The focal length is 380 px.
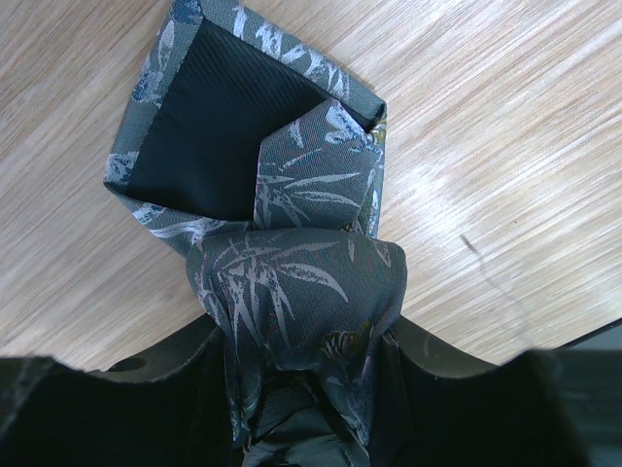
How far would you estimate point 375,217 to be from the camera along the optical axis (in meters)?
0.120

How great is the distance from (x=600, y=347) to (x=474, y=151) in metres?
0.237

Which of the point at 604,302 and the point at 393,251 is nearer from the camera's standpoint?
the point at 393,251

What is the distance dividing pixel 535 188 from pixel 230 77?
120mm

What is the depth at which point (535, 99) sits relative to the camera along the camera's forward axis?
0.118 meters

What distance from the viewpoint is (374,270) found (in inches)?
3.69

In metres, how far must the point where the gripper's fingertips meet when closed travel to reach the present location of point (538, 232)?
0.105

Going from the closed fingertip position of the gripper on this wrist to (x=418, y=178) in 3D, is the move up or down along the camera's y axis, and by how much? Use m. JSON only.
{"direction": "up", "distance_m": 0.038}

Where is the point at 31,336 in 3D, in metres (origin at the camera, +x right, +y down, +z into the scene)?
(-0.109, 0.039, 0.146)

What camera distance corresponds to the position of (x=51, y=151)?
0.099m

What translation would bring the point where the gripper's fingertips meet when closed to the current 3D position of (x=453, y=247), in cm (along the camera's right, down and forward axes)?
(6.3, -1.3, 1.0)

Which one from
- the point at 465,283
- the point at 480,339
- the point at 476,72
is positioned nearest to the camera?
the point at 476,72

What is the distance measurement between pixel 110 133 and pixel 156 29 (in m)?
0.030

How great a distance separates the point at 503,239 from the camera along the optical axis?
163mm

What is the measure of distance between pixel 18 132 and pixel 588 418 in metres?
0.122

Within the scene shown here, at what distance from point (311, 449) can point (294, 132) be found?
0.079 metres

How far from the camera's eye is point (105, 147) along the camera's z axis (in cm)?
10.1

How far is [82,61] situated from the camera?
86mm

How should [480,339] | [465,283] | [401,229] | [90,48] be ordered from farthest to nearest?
1. [480,339]
2. [465,283]
3. [401,229]
4. [90,48]

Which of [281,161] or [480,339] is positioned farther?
[480,339]

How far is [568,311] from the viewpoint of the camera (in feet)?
0.736

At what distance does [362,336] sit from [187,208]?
0.061 meters

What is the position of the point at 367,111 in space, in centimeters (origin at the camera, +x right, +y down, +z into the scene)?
(1.5, -3.4, 10.4)

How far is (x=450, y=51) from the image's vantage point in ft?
0.335

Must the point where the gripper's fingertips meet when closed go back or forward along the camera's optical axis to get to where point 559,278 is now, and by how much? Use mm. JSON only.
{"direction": "forward", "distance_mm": 46}

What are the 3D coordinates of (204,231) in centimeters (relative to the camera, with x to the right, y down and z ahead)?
(-3.1, -0.1, 11.2)
